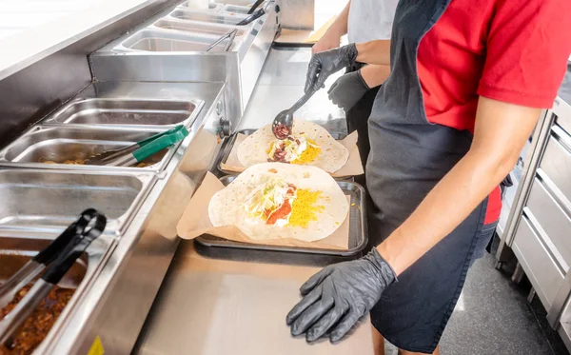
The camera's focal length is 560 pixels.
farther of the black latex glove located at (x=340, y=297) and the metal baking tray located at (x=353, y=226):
The metal baking tray
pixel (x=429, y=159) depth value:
1106 millimeters
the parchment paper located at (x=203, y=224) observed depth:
1210 millimeters
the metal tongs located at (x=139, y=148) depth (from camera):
1171 millimeters
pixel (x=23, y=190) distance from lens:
1098 millimeters
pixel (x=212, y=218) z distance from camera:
1224 millimeters
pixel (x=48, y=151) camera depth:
1247 millimeters
